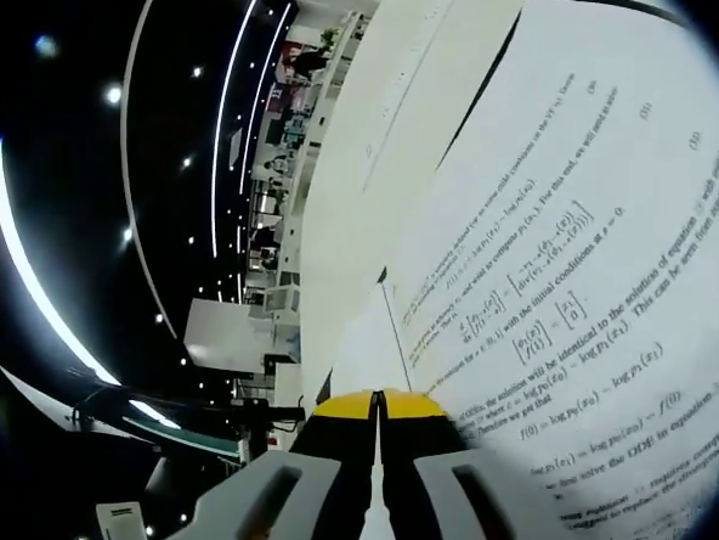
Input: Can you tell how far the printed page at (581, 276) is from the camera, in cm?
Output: around 4.6 cm
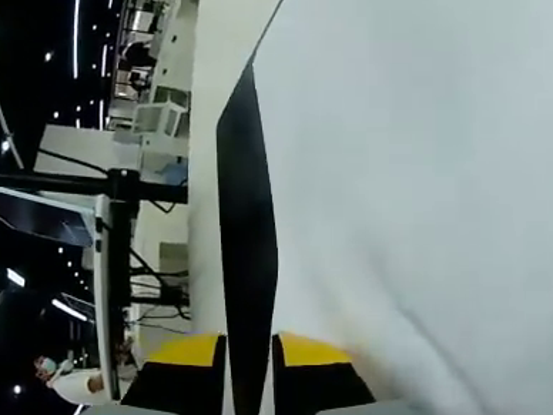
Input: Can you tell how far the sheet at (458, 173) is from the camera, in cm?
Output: around 7.8 cm
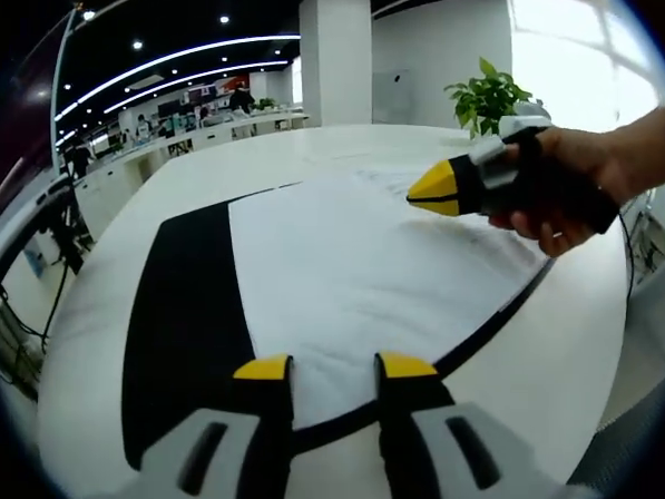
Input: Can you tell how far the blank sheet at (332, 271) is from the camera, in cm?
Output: around 18.1 cm
